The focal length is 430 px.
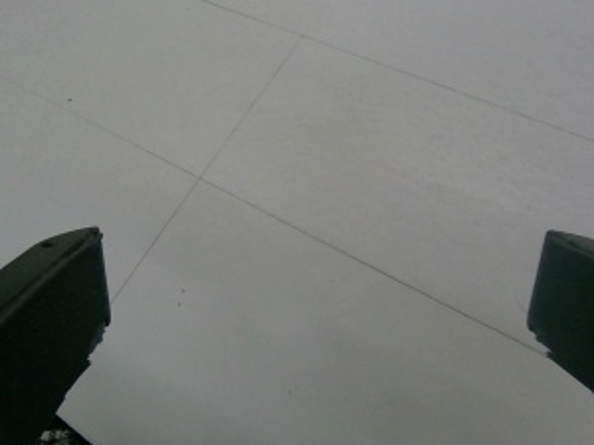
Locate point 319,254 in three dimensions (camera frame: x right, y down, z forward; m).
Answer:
(0.009, 0.013, 0.176)

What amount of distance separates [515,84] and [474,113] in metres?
0.026

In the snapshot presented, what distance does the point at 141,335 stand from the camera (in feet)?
0.550

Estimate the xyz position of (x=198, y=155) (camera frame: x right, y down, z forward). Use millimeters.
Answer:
(-46, -31, 198)

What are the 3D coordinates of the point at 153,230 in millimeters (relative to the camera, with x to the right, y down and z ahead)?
(-63, 3, 184)

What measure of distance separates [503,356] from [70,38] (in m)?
0.263

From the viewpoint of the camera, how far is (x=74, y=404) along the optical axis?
0.159m

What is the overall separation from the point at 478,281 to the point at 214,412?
0.111 meters

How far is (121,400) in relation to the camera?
0.159m

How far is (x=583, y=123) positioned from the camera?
7.53 inches

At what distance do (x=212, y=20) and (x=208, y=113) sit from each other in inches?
2.42

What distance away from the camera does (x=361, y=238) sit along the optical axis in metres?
0.178

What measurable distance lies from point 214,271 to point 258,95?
0.294ft

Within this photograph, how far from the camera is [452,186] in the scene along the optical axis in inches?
7.24

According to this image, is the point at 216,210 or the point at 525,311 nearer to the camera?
the point at 525,311

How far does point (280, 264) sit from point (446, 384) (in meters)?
0.076

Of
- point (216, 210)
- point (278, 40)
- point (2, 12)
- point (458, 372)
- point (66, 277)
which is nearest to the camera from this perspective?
point (66, 277)

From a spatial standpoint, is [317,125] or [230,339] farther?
[317,125]

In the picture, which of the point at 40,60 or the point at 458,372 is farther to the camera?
the point at 40,60

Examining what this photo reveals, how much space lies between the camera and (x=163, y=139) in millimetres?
203

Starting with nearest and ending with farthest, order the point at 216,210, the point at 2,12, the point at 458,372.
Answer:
1. the point at 458,372
2. the point at 216,210
3. the point at 2,12

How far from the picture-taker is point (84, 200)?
192mm

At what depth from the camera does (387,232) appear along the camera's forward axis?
178 millimetres
